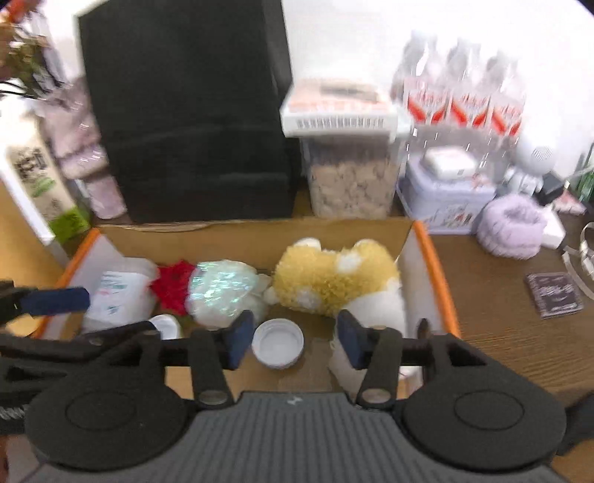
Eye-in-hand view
between pixel 329,161 and pixel 449,330 which is further from camera
[A] pixel 329,161
[B] pixel 449,330
Answer: A
What is the distance between the camera and pixel 323,226?
[A] 33.4 cm
[B] 15.3 cm
[C] 22.6 cm
Answer: C
How far off is pixel 138,236 from whoever took this picture?
[A] 24.9 cm
[B] 13.5 cm
Answer: A
Give the depth of pixel 250,155 relative to the camera.
[A] 28.1 cm
[B] 13.6 cm
Answer: A
Estimate depth: pixel 222,45.
[A] 19.6 cm
[B] 76.0 cm
[C] 38.6 cm
Answer: A
What's the z-distance of pixel 427,39 from the camera?
[A] 23.6 cm
[B] 60.9 cm
[C] 37.9 cm
Answer: A
